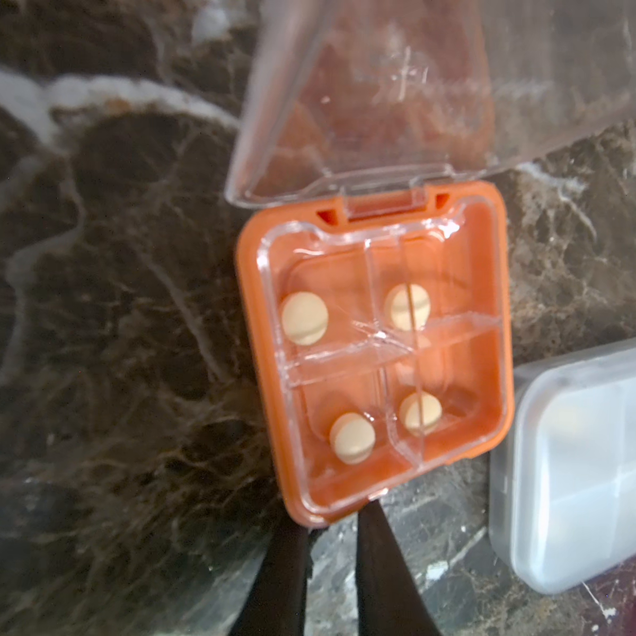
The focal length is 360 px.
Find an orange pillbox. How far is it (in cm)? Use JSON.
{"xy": [371, 353], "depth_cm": 8.7}
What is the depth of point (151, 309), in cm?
7.8
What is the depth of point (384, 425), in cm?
9.3
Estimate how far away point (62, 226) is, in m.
0.070
